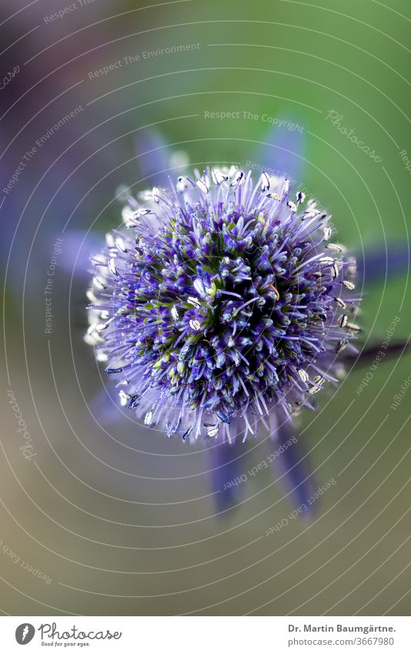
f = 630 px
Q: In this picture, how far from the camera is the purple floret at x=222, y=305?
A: Roughly 4 centimeters
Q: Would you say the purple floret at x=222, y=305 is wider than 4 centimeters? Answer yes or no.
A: No
